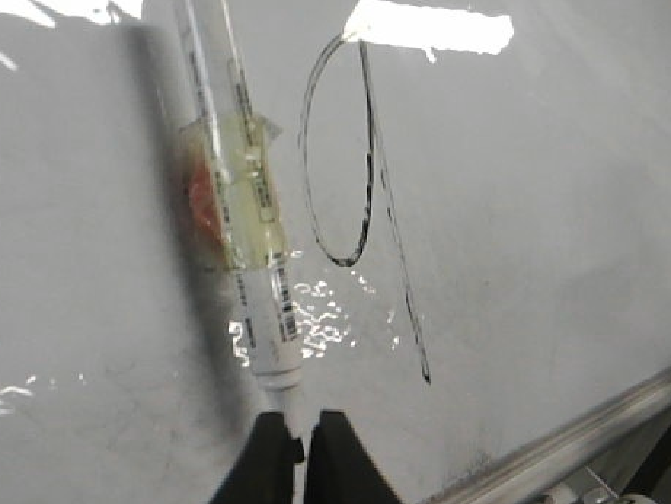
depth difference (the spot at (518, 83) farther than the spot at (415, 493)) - 9.6 cm
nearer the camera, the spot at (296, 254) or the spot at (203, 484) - the spot at (203, 484)
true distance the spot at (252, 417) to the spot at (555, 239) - 20.1 cm
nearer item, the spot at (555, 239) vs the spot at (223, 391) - the spot at (223, 391)
